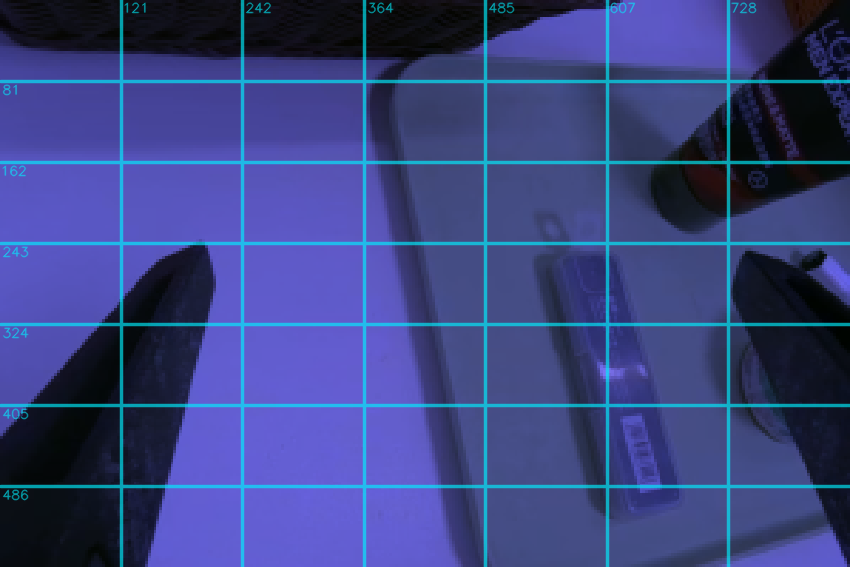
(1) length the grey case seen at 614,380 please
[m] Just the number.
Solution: 0.125
